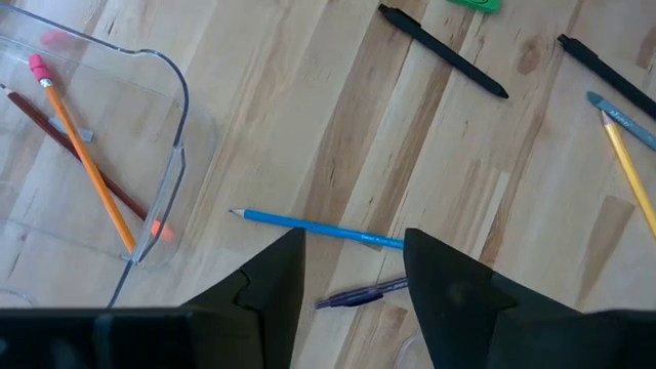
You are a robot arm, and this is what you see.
Looking at the gripper, you'd find the purple pen located at x=361, y=293 off to the right in this shot.
For the dark red stick located at x=50, y=129 to get to the purple pen located at x=361, y=293, it must be dragged across the image to the right.
In the photo, the dark red stick located at x=50, y=129 appears, relative to the long thin blue pencil located at x=316, y=226, more to the left.
Vertical direction in the photo, the dark red stick located at x=50, y=129 to the long thin blue pencil located at x=316, y=226: down.
